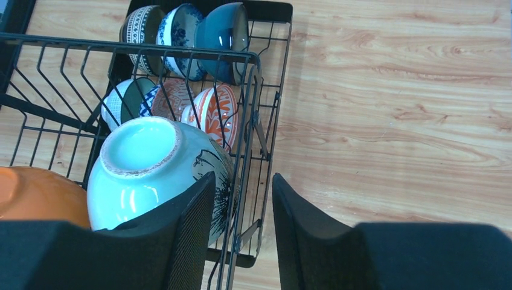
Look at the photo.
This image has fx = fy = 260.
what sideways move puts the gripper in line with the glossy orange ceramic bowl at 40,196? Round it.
That's 16 centimeters left.

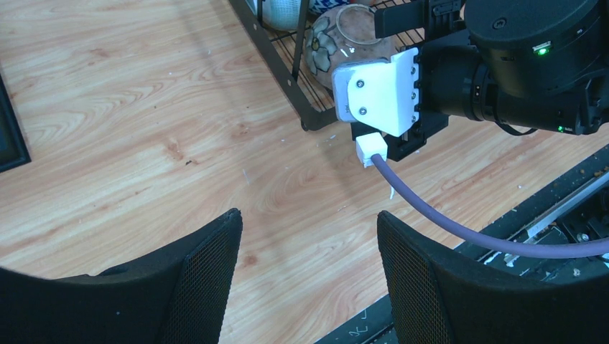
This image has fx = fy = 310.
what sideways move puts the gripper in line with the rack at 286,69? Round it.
That's 3 centimeters left.

